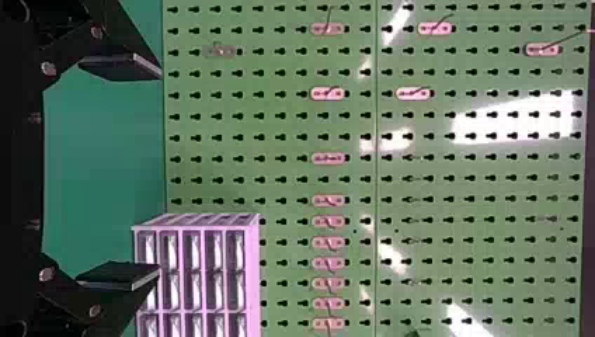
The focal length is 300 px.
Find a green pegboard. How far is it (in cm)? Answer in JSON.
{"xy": [459, 184], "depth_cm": 71.3}
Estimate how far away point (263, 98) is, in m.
0.70
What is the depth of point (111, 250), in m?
0.51
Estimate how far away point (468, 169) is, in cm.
71.2
